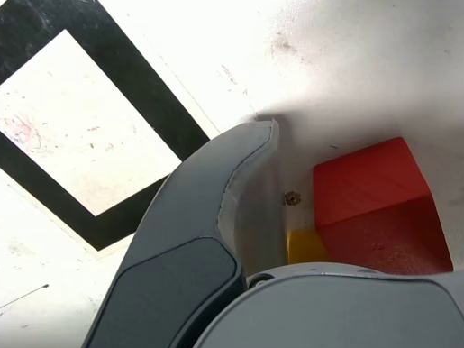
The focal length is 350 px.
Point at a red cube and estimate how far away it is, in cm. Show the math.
Position in the image: (377, 206)
Edges: (321, 238), (432, 201)
Size in pixels = √((432 − 321)² + (238 − 201)²) = 117 px
Actual size ≈ 3.8 cm
Distance = focal length × actual size / size in pixels = 350 × 3.8 / 117 = 11.4 cm
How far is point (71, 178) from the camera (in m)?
0.167
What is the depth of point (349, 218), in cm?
11.6
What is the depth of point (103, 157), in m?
0.160
